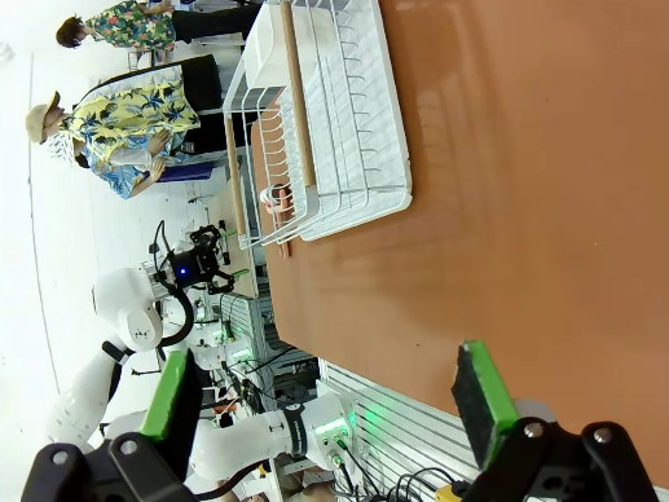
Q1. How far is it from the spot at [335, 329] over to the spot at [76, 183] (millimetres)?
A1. That's roughly 3514 mm.

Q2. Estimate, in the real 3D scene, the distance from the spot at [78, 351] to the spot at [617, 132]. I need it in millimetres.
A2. About 4096 mm apart.

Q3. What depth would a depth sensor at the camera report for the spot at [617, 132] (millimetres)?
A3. Approximately 307 mm.

